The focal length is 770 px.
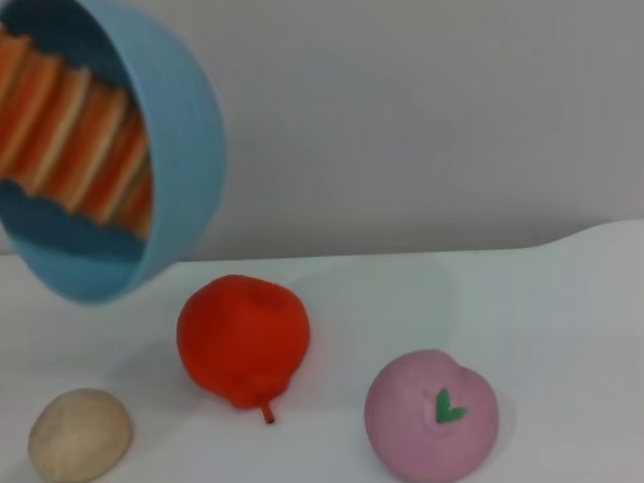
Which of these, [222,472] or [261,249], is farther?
[261,249]

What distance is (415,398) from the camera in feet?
1.239

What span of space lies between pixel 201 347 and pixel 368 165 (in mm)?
188

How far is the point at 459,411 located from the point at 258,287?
0.176m

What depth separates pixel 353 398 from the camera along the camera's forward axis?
0.455m

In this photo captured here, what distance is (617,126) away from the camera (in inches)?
18.76

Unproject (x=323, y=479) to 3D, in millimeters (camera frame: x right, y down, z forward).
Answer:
(1, 128, 411)

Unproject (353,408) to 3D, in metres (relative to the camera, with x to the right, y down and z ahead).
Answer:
(0.019, 0.098, 0.447)

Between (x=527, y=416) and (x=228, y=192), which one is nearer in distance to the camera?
(x=527, y=416)

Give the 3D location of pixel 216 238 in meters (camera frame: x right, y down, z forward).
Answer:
(-0.092, -0.003, 0.668)

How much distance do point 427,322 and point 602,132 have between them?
16.0 centimetres

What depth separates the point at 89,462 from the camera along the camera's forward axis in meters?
0.459

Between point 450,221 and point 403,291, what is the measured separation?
8.0 cm

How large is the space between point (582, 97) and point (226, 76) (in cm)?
24.4

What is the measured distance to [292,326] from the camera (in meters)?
0.485

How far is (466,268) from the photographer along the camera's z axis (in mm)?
522

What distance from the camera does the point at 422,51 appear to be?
48.9cm

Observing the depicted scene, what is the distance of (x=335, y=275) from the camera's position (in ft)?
1.873

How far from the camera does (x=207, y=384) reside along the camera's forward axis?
0.478 m

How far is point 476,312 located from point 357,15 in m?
0.200
